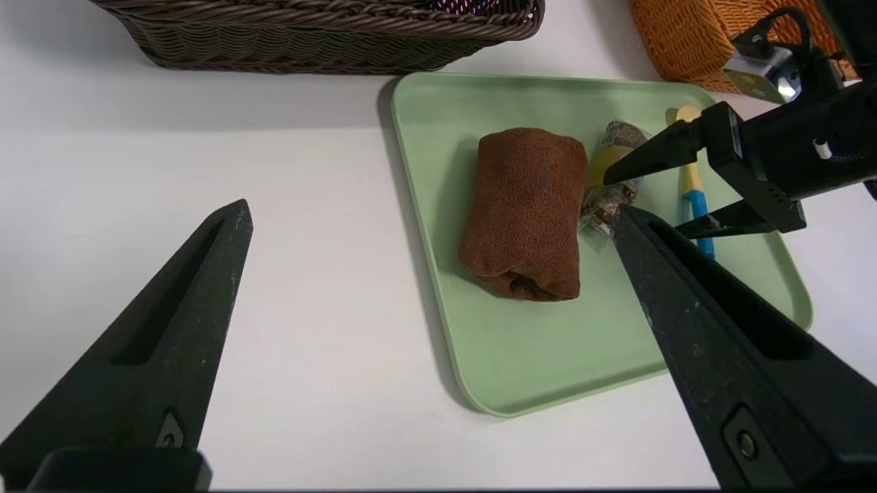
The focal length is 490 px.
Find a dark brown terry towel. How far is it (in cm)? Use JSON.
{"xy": [518, 243], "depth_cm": 31.2}
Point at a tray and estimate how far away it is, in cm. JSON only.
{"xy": [539, 353], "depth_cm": 35.0}
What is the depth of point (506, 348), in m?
0.34
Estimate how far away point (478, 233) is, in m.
0.33
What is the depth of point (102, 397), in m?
0.07
